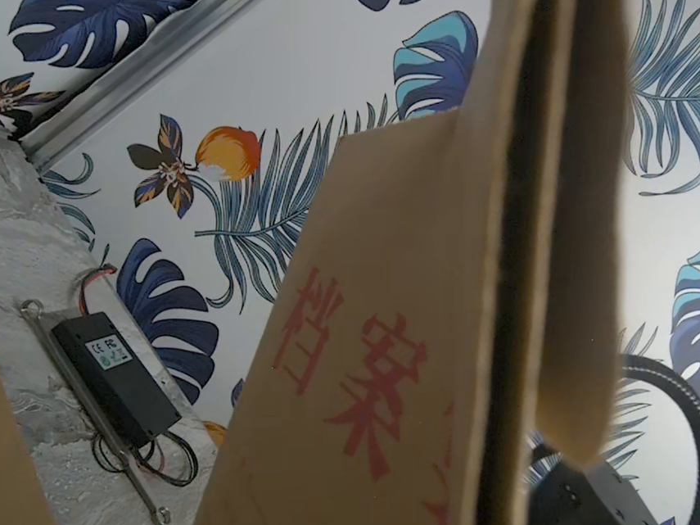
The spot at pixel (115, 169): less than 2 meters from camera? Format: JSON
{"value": true}

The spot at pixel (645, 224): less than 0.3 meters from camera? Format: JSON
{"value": false}

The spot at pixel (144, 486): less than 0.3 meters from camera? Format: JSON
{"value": false}

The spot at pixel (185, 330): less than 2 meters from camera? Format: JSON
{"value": true}

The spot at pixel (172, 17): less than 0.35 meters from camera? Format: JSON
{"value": false}

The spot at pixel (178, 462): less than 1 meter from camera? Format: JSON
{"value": true}

